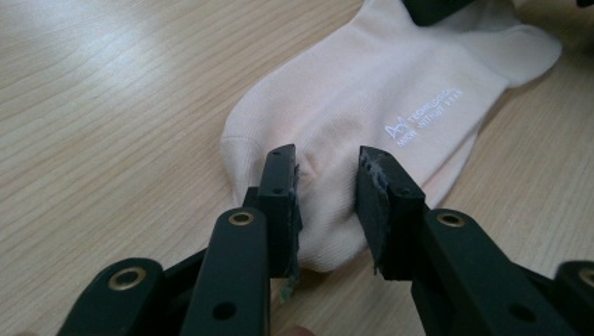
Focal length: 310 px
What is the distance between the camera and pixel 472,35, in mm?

168 mm

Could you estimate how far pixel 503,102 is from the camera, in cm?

14.3 cm

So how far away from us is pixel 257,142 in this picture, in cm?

10.5 cm

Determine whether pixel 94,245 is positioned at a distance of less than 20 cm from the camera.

yes

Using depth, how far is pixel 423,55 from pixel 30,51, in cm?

18.9 cm

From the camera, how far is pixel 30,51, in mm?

143 mm

